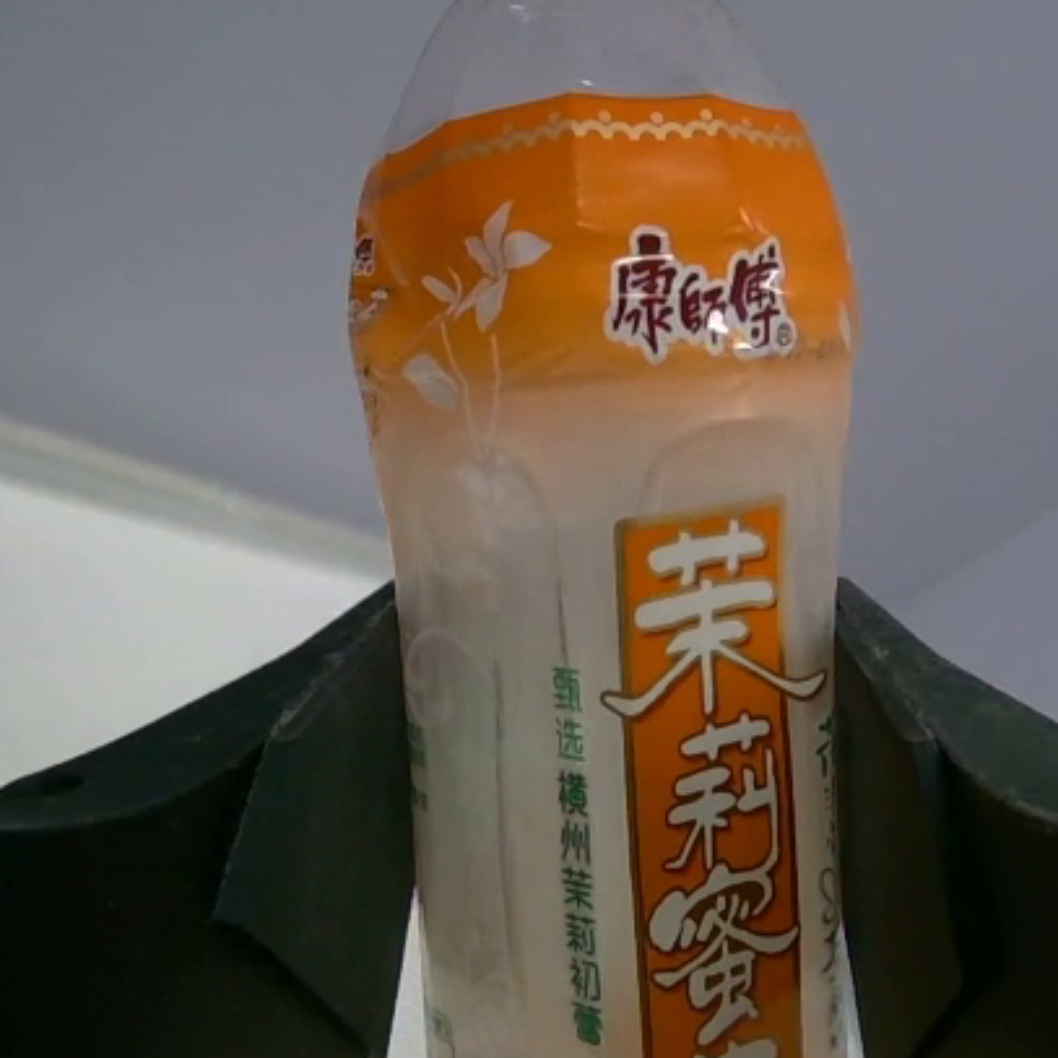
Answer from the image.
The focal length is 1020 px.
The true width of the orange label at pixel (557, 237) is 1 inch.
The estimate for the length of the orange label at pixel (557, 237) is 2 inches.
In this image, the depth of the orange label at pixel (557, 237) is roughly 4 inches.
